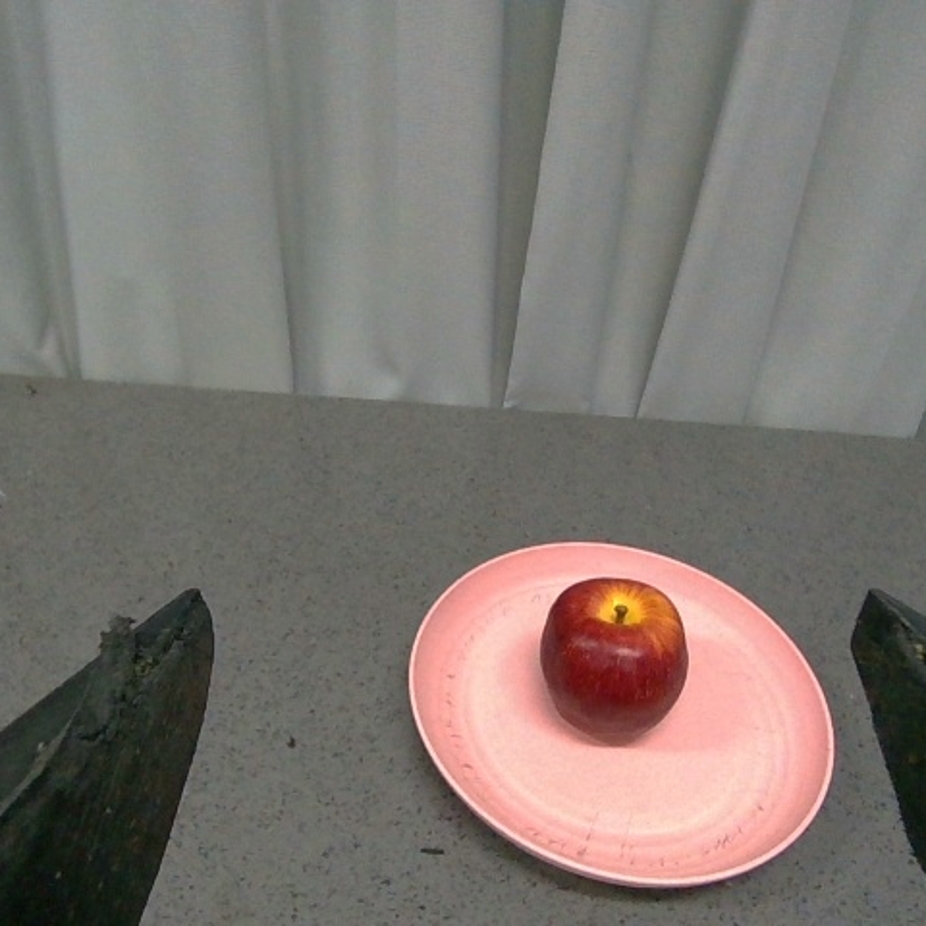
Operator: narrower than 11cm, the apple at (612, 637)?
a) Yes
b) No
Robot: a) Yes
